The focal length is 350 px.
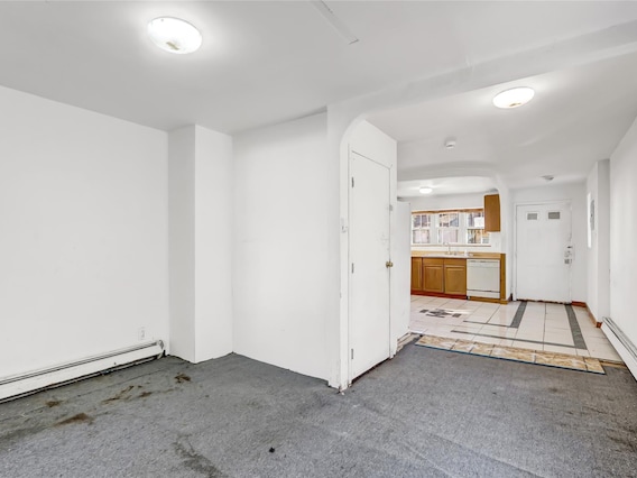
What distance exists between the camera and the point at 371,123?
3335 mm

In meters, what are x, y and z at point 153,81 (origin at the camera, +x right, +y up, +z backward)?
(-1.23, 1.17, -2.53)

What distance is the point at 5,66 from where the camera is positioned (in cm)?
233

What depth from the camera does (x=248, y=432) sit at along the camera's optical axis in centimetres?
221

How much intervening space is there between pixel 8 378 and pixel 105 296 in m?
0.90

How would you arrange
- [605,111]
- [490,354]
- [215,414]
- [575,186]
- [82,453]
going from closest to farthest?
[82,453]
[215,414]
[605,111]
[490,354]
[575,186]

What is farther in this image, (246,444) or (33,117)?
(33,117)

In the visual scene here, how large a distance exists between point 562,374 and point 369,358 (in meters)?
1.76

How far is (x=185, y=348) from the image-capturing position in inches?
140

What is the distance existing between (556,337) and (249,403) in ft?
13.2

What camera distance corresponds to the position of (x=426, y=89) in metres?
2.49

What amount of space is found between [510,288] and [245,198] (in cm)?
609

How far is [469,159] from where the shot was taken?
4934mm

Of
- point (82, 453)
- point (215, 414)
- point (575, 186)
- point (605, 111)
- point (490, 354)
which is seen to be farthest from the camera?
point (575, 186)

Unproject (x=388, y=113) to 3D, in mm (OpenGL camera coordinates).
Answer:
(631, 1130, -3134)

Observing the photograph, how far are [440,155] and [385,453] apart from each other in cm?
372

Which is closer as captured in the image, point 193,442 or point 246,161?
point 193,442

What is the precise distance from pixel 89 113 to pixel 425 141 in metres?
3.44

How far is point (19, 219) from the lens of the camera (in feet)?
8.94

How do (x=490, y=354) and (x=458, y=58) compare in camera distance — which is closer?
(x=458, y=58)

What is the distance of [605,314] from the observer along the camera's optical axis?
15.9 ft

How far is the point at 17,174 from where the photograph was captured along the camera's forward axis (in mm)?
2714

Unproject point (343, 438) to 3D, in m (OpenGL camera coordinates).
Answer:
(0.16, -1.24, -2.17)
